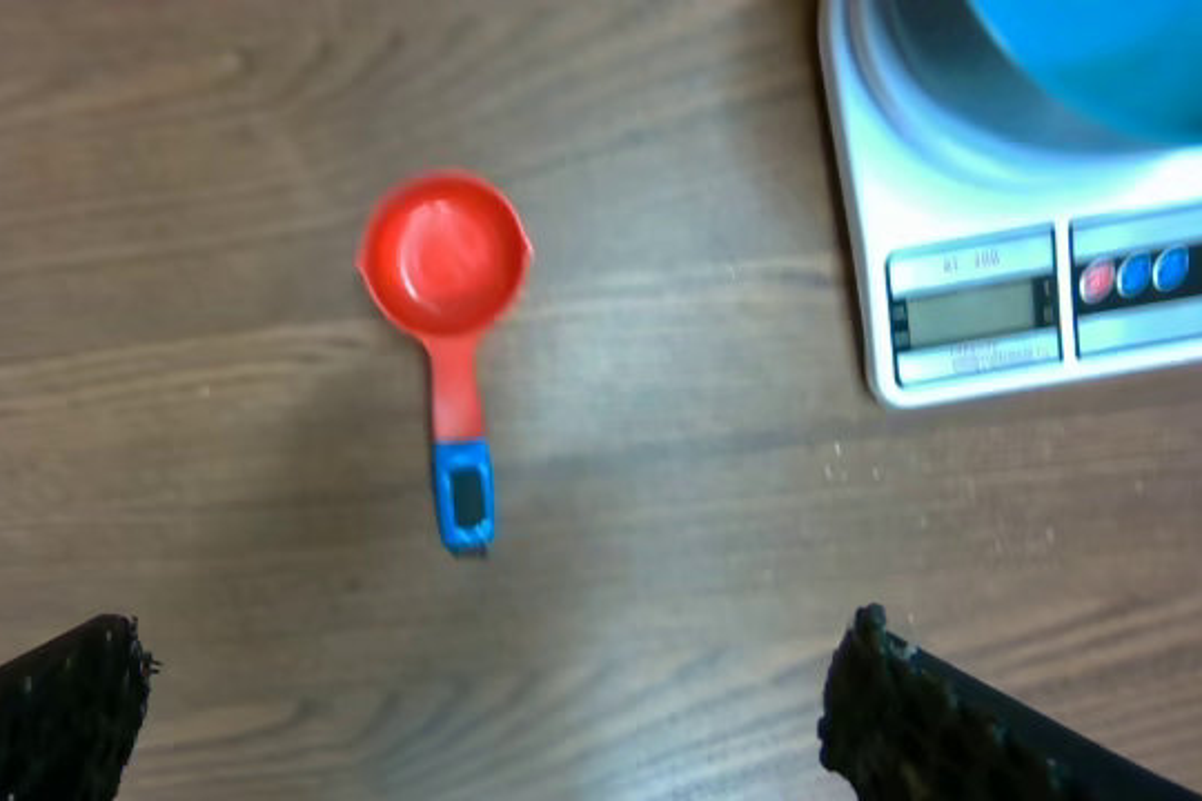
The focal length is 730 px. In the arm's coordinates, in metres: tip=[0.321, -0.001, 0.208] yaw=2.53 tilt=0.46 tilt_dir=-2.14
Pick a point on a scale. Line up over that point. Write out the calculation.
Scale: at (1031, 236)
Going straight down, the gripper lands at: (502, 485)
Gap right in the image ≈ 0.208 m
Gap up in the image ≈ 0.103 m
Image right, in the arm's axes = (cos(yaw), sin(yaw)) = (cos(2.53), sin(2.53)) = (-0.819, 0.574)
Image up, in the arm's axes = (-sin(yaw), cos(yaw)) = (-0.574, -0.819)
Move = gap right × image right + gap up × image up = 0.208 × (-0.819, 0.574) + 0.103 × (-0.574, -0.819) = (-0.229, 0.035) m
New position = tip + move = (0.321, -0.001) + (-0.229, 0.035) = (0.092, 0.034) m
Distance to move = √((-0.229)² + 0.035²) = 0.232 m
Lined up to begin with (within 0.02 m)? 0.232 ≥ 0.02, so no
